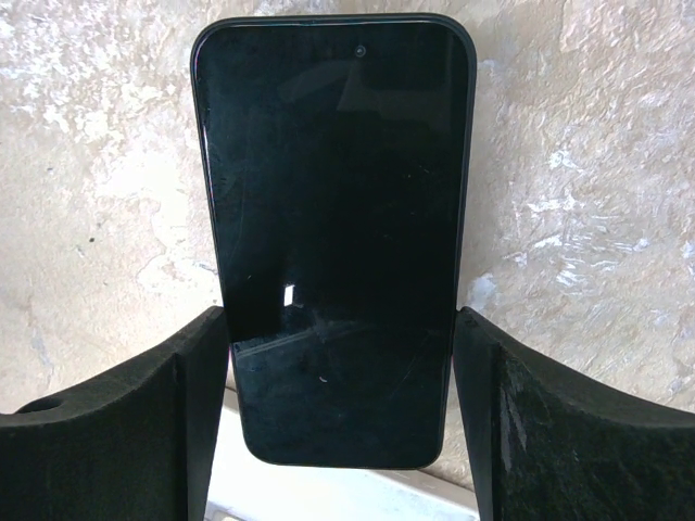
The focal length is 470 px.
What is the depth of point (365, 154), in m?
0.123
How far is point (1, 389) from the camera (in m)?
0.219
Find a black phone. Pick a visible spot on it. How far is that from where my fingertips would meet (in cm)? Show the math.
Where the fingertips would meet: at (342, 316), depth ≈ 15.0 cm
Black phone: at (333, 94), depth ≈ 11.7 cm
Ahead = object depth - fingertip depth = 11.7 - 15.0 = -3.3 cm
Right of the fingertips ≈ -0.2 cm
Down from the fingertips ≈ -5.8 cm
Total distance = sqrt(ahead^2 + right^2 + down^2) = sqrt((-3.3)^2 + (-0.2)^2 + (-5.8)^2) = 6.7 cm
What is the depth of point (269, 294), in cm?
14.2
